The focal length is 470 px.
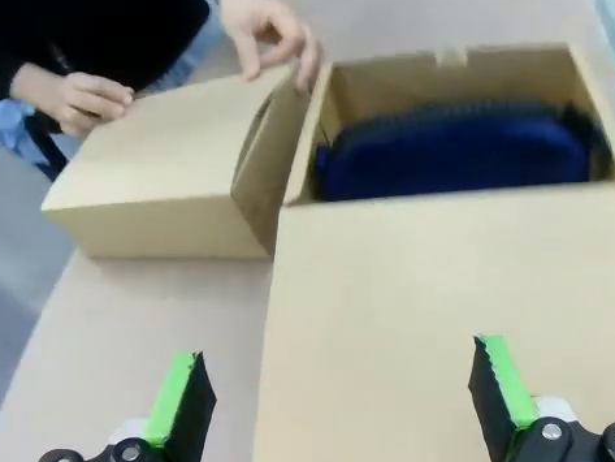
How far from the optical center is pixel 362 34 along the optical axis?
614 millimetres

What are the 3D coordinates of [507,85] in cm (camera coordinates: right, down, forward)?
(19.1, -14.0, 41.0)

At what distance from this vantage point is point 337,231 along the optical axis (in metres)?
0.30

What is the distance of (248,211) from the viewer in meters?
0.38

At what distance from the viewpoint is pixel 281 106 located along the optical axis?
1.429 feet

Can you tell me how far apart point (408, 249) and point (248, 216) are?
14.8 centimetres

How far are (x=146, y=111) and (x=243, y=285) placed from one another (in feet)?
0.74

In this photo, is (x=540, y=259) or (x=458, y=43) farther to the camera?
(x=458, y=43)

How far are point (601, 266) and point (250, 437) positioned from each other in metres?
0.26

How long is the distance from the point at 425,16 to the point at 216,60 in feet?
1.06

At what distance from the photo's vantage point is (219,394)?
34.6cm

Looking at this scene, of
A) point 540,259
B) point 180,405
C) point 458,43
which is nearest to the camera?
point 180,405

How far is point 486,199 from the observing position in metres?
0.28

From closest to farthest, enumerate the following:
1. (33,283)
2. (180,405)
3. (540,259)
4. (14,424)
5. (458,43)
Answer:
(180,405) < (540,259) < (14,424) < (458,43) < (33,283)

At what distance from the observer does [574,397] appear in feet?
0.66

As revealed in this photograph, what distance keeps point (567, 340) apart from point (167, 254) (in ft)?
1.18

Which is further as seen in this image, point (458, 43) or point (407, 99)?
point (458, 43)

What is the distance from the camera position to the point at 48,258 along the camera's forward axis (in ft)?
5.80

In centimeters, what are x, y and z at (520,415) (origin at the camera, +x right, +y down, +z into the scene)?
(4.9, 4.3, 9.6)

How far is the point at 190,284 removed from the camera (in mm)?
424

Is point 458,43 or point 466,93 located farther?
point 458,43

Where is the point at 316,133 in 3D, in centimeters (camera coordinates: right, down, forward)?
(0.7, -7.6, 36.5)

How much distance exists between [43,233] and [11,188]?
65.6 centimetres
